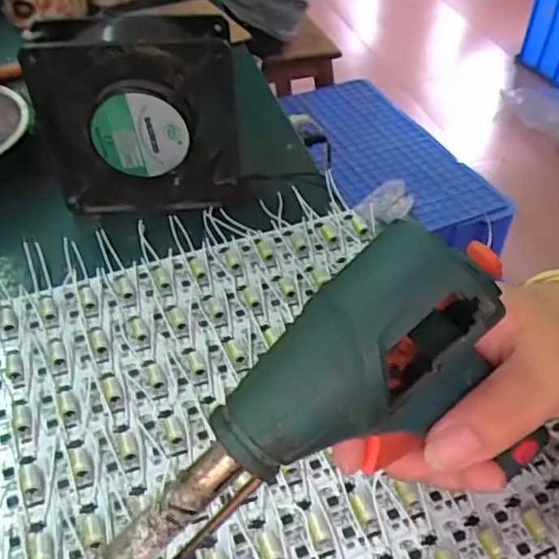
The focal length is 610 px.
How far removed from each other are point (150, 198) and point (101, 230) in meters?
0.043

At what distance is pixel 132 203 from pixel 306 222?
0.122 m

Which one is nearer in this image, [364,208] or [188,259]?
[188,259]

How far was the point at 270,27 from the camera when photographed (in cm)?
127.0

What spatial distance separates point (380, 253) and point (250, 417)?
5.9 cm

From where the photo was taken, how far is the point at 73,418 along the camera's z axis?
1.000ft

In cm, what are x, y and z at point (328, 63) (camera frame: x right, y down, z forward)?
(10.8, -47.9, 136.6)

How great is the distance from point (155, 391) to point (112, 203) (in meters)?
0.165

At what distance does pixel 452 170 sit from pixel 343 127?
0.224 metres

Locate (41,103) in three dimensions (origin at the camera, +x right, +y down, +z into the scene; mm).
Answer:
(-144, -106, 372)

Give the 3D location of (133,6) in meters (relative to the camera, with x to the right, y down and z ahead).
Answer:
(-0.174, -0.326, 0.737)

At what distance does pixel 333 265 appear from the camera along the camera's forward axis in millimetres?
390

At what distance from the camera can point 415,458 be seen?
0.221 meters

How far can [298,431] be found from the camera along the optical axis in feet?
0.557

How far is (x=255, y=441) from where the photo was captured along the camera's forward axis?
171mm

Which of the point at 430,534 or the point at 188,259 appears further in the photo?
the point at 188,259

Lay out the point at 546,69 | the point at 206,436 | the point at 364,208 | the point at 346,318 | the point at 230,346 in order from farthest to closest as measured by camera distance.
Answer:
the point at 546,69
the point at 364,208
the point at 230,346
the point at 206,436
the point at 346,318

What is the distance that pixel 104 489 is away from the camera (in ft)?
0.917

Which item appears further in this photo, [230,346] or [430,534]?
[230,346]

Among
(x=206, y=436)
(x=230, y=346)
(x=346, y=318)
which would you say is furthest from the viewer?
(x=230, y=346)

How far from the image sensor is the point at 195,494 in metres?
0.180

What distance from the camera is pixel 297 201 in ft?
1.420

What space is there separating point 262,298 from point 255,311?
0.011 m
